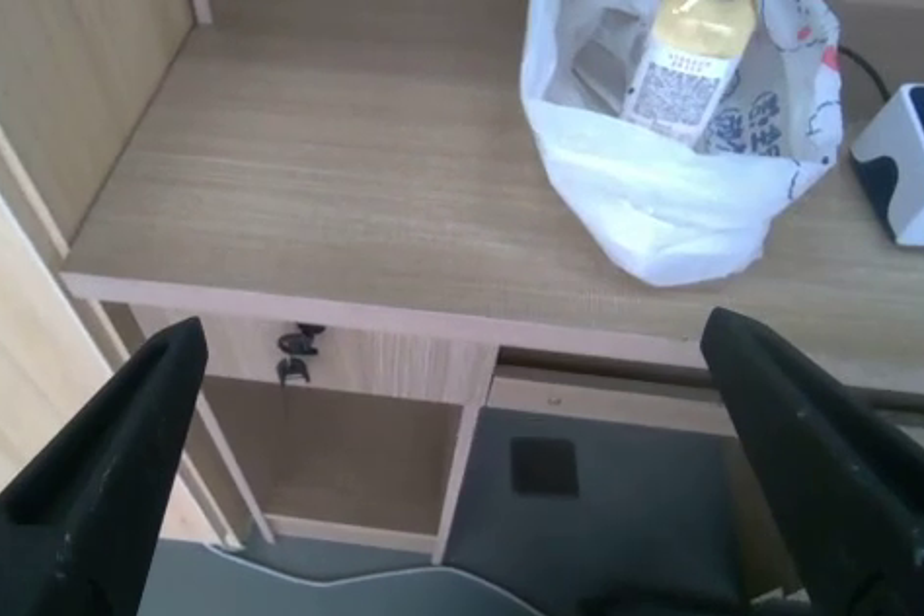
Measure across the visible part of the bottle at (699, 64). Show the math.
Real size ≈ 5.7 cm
Endpoints: (648, 44), (732, 77)
Apparent size = √((732 − 648)² + (77 − 44)²) = 90 px
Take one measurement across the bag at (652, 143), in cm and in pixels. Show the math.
Real size ≈ 21.2 cm
Endpoints: (537, 143), (839, 143)
Apparent size = 839 − 537 = 302 px
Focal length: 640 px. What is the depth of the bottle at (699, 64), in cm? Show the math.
Distance from the camera = focal length × real size / apparent size = 640 × 5.7 / 90 = 40.5 cm
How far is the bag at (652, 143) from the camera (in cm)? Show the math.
Distance from the camera = focal length × real size / apparent size = 640 × 21.2 / 302 = 44.9 cm
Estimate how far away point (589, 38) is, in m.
0.599
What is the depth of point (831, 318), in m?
0.444
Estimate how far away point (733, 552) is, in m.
1.060
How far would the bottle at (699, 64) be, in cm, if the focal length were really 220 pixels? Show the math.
Distance from the camera = focal length × real size / apparent size = 220 × 5.7 / 90 = 13.9 cm
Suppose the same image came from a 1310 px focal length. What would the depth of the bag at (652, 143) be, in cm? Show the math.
Distance from the camera = focal length × real size / apparent size = 1310 × 21.2 / 302 = 92.0 cm
